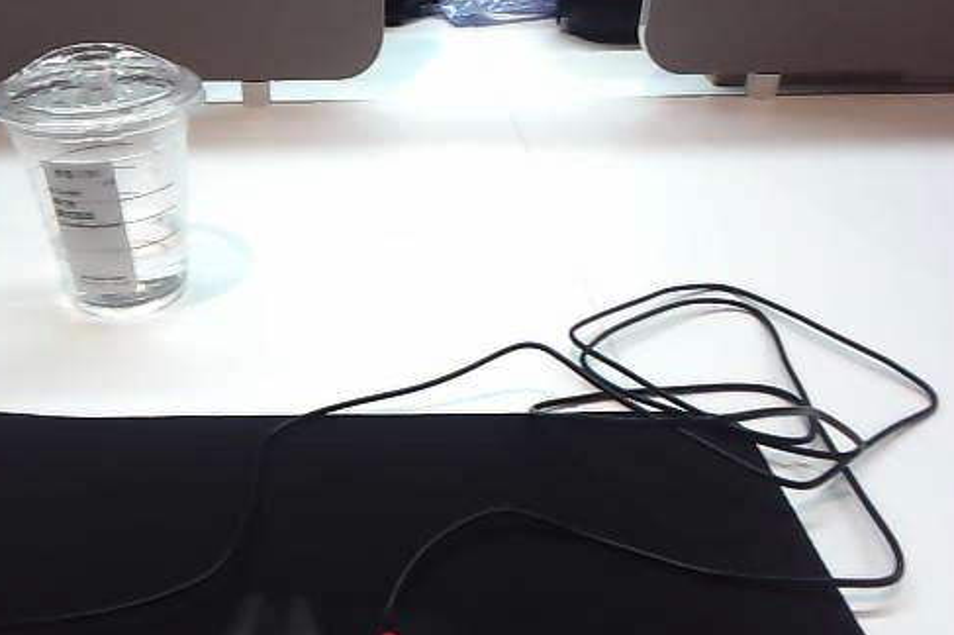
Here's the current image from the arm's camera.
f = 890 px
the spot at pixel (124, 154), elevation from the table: 8.7 centimeters.
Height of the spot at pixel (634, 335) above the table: 0.0 centimeters.
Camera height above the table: 22.7 centimeters.
